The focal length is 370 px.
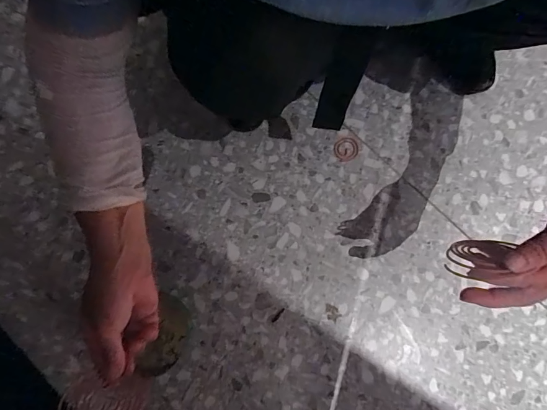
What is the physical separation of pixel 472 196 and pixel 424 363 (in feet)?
0.78

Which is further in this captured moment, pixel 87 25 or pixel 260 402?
pixel 260 402

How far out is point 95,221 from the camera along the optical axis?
1.049ft

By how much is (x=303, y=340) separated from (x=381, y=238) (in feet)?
0.57

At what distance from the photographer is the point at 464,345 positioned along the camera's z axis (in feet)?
1.58

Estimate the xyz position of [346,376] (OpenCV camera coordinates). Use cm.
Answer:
(9.6, 22.4, 47.5)

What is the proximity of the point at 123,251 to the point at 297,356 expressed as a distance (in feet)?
0.91

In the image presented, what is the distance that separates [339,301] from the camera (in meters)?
0.49

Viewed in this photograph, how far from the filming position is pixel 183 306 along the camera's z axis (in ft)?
1.62

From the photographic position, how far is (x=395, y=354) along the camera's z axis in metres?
0.48

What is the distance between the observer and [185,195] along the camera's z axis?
523mm

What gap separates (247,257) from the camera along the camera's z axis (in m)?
0.51

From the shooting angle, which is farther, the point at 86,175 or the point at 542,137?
the point at 542,137

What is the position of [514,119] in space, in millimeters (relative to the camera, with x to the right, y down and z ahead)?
(351, -125, 532)

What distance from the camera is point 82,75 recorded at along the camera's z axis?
0.28 m

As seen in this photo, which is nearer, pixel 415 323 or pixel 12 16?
pixel 415 323

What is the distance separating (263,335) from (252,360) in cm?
3.4

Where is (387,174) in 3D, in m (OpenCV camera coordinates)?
(0.163, -0.044, 0.524)

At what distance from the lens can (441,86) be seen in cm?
54.1

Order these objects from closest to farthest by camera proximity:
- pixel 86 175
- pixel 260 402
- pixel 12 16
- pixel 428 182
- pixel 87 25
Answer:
1. pixel 87 25
2. pixel 86 175
3. pixel 260 402
4. pixel 428 182
5. pixel 12 16

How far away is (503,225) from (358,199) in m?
0.20

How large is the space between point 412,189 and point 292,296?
0.23 metres

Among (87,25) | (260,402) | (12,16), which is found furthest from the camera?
(12,16)
